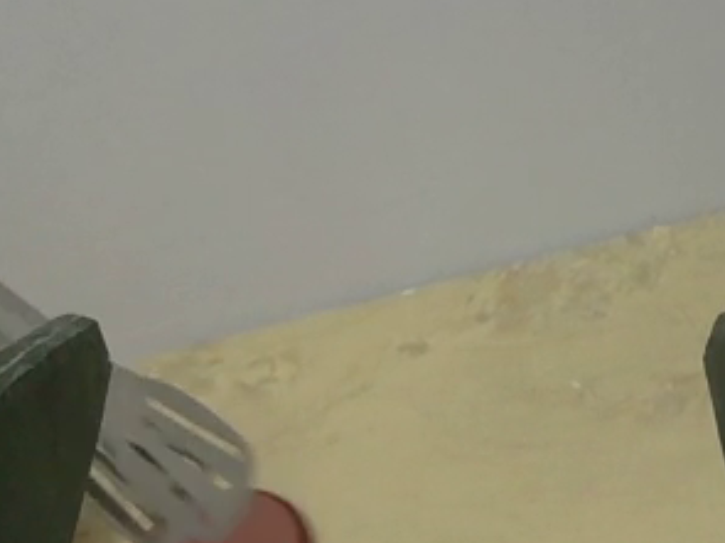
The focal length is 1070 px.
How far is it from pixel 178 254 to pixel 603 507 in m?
0.38

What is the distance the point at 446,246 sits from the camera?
0.82 meters

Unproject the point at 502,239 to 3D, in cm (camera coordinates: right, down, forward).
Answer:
(10.8, -2.6, 81.9)

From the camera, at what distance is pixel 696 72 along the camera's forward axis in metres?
0.73

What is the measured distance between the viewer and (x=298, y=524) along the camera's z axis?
2.347 ft

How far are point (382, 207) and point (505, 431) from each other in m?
0.19

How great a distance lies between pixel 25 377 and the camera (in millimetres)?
119

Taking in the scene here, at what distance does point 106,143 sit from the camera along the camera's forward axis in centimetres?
78.5

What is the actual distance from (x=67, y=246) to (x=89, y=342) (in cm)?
72.7

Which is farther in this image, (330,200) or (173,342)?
(173,342)

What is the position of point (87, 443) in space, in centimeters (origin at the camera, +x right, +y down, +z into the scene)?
(-3.5, 2.2, 14.3)

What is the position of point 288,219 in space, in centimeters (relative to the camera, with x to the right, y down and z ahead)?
(-5.5, -4.1, 81.8)

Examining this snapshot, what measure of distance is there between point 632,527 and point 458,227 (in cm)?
27.3

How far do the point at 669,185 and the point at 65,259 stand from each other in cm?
46.9

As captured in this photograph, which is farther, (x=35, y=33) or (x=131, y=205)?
(x=131, y=205)

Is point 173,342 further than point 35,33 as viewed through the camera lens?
Yes

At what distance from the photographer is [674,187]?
78.4 centimetres

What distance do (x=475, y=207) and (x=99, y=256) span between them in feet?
0.97

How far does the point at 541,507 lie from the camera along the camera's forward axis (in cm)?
66.5

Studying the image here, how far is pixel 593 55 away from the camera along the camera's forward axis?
0.72 meters

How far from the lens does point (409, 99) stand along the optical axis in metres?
0.75
